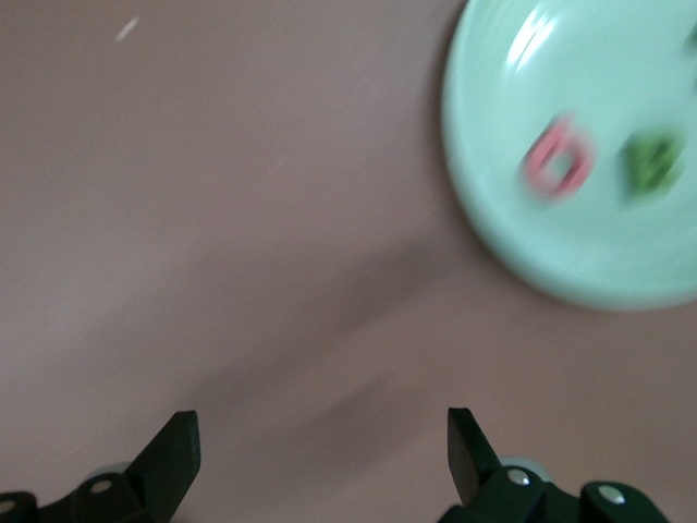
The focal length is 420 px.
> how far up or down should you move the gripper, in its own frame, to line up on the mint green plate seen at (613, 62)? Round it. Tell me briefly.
You'd move 0.16 m up.
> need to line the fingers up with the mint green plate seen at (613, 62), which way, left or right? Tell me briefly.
I'd say right.
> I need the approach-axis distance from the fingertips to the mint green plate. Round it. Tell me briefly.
0.07 m.
